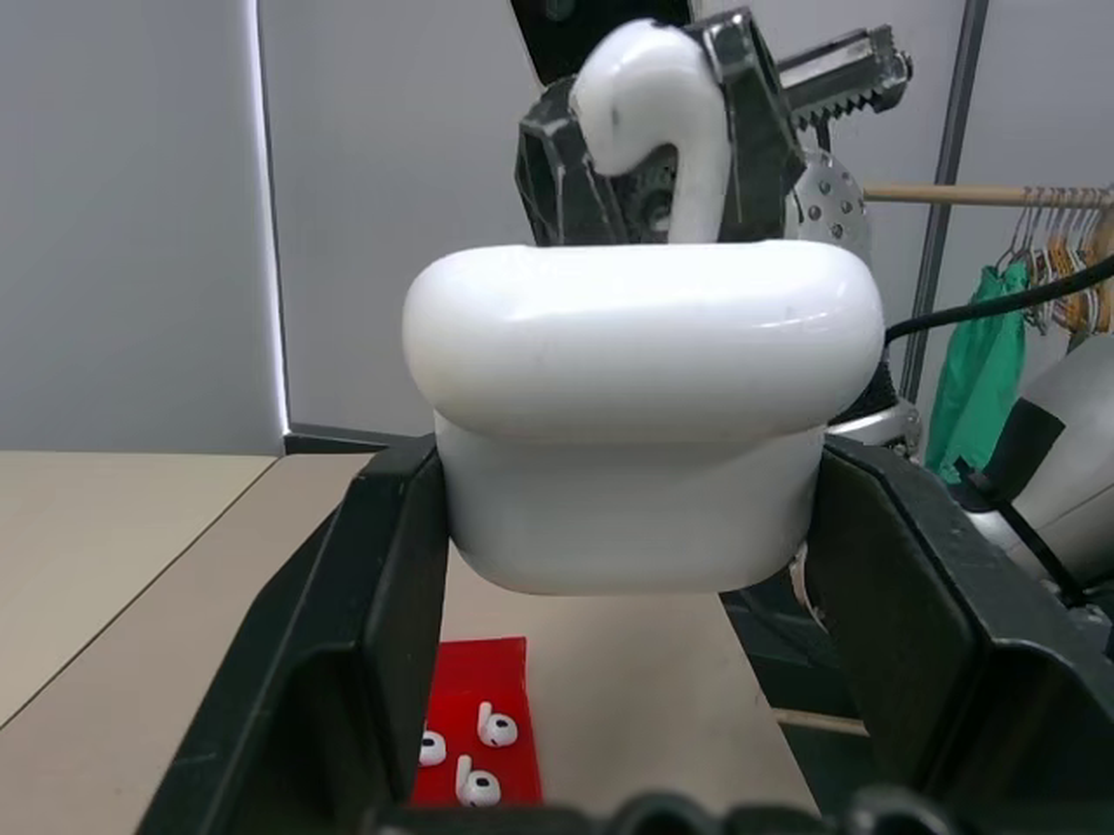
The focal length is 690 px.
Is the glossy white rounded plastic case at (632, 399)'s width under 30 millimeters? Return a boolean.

false

